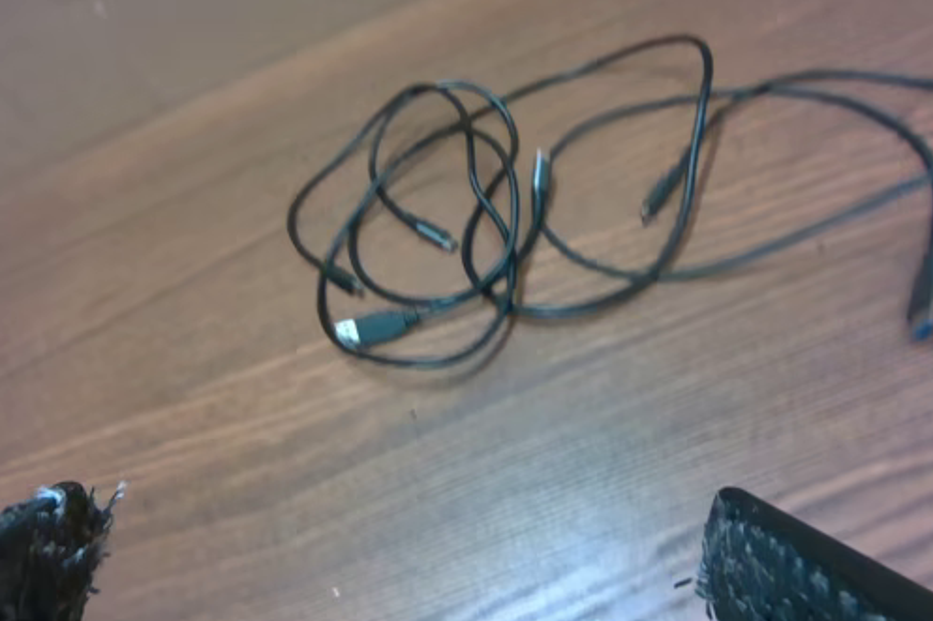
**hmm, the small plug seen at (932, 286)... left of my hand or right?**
right

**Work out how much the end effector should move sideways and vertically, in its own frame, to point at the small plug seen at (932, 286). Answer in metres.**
0.226 right, then 0.035 down

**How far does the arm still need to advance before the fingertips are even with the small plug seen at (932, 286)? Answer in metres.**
0.171

